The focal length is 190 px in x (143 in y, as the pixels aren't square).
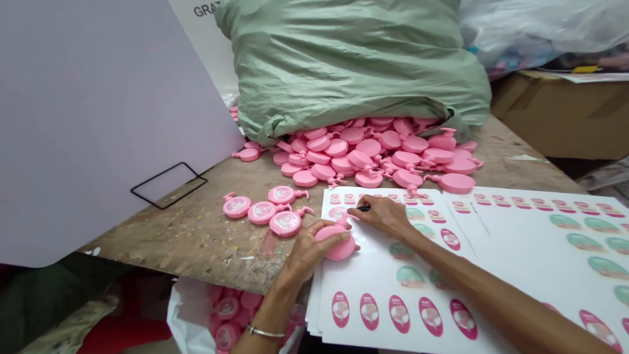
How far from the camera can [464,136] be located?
0.509 metres

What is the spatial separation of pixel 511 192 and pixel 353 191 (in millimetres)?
342

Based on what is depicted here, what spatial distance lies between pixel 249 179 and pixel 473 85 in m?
0.671

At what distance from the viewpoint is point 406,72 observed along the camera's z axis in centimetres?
46.3

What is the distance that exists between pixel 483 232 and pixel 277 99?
0.620m

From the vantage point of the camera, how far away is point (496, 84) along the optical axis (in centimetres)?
69.3

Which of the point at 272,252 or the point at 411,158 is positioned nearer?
the point at 272,252

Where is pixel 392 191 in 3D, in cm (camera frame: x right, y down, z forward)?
(18.8, 4.5, 46.2)

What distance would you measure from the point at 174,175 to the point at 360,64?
2.097 ft

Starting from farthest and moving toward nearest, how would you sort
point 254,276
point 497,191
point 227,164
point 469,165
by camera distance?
point 227,164 > point 469,165 > point 497,191 > point 254,276

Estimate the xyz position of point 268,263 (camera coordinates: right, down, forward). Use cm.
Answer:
(-8.6, 21.4, 35.5)

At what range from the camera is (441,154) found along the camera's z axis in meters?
0.480

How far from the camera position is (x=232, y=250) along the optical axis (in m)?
0.381

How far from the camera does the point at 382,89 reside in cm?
48.3

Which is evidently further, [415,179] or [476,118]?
[476,118]

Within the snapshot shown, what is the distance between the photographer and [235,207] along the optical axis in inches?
17.13

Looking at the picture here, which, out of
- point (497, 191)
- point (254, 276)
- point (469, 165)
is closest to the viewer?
point (254, 276)

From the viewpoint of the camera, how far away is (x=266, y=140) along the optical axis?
52.0 cm

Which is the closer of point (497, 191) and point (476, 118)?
point (497, 191)

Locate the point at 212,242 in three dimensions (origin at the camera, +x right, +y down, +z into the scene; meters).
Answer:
(-0.216, 0.184, 0.398)

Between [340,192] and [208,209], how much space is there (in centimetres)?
33.8

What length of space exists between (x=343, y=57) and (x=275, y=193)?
48.6cm

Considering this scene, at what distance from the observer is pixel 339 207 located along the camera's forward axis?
1.407ft
